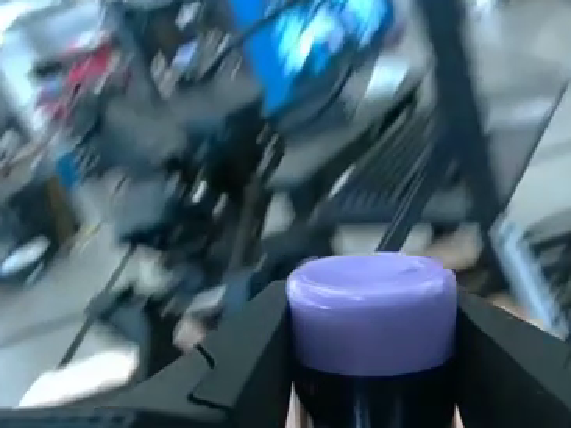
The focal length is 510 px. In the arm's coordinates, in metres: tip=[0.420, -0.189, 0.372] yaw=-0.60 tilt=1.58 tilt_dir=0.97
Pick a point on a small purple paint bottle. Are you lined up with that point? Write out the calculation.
Small purple paint bottle: at (372, 361)
Spot straight below the gripper: (369, 305)
Error right in the image: about -0.001 m
Error up in the image: about -0.024 m
Image right, in the arm's axes = (cos(yaw), sin(yaw)) = (cos(-0.60), sin(-0.60)) = (0.825, -0.565)
Image up, in the arm's axes = (-sin(yaw), cos(yaw)) = (0.565, 0.825)
Move = error right * image right + error up * image up = -0.001 * (0.825, -0.565) + (-0.024) * (0.565, 0.825) = (-0.014, -0.019) m
Goal = tip + move = (0.420, -0.189) + (-0.014, -0.019) = (0.406, -0.208) m
Length of the move = sqrt((-0.014)^2 + (-0.019)^2) = 0.024 m
Lined up (within 0.02 m)? 0.024 >= 0.02, so no
